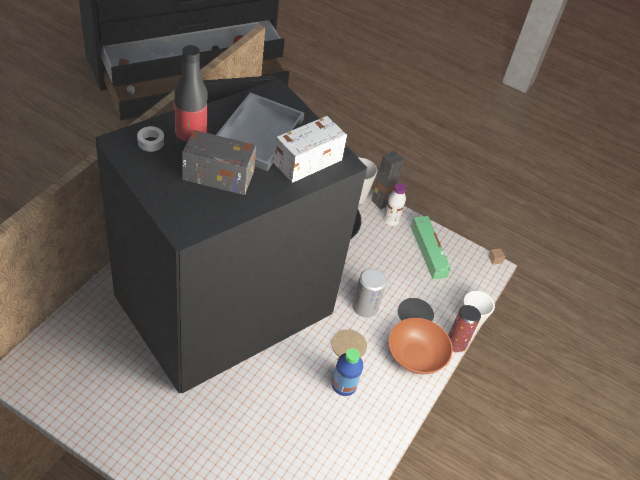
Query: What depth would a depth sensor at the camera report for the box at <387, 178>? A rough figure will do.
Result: 214 cm
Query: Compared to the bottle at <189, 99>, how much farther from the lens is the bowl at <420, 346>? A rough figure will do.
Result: 49 cm
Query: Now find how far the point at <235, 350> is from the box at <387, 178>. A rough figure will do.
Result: 65 cm
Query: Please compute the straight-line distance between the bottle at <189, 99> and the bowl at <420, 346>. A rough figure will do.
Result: 86 cm
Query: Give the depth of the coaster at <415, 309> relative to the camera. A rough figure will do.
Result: 201 cm
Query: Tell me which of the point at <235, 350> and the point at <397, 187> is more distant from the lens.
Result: the point at <397, 187>
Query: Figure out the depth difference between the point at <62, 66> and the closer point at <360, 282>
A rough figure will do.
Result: 155 cm
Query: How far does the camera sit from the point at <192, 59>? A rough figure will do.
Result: 140 cm
